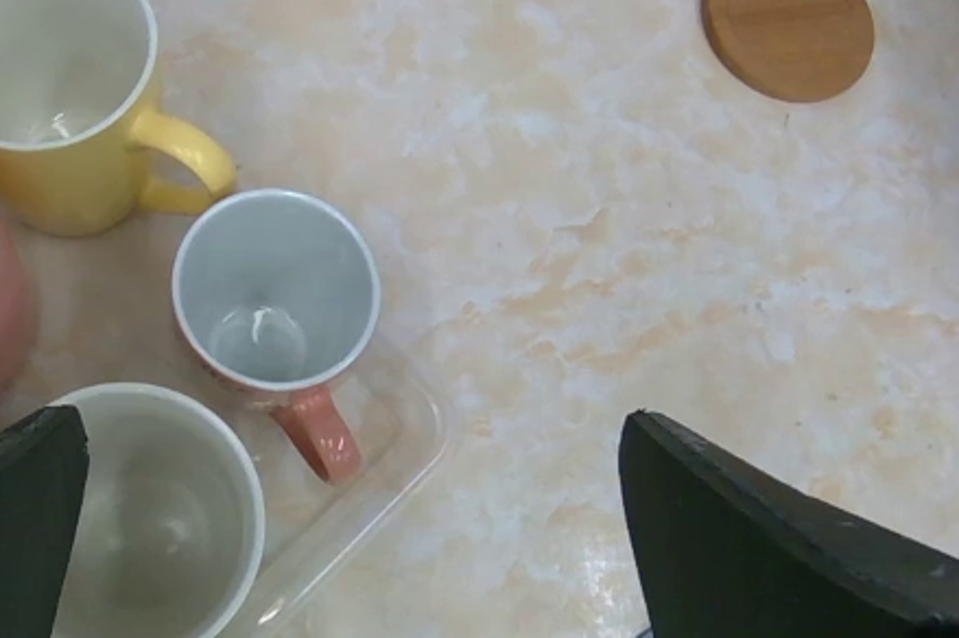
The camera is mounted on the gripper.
In a mirror-image copy of this picture, where would the yellow cup be relative to the pink handle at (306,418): left or right? right
To set a block down between the pink handle and the yellow cup in the image, which side of the pink handle should it go on, left or right? left
Sliding a ruler held flat across the picture from its top edge downward, which of the yellow cup or the pink handle does the ruler reach first? the yellow cup
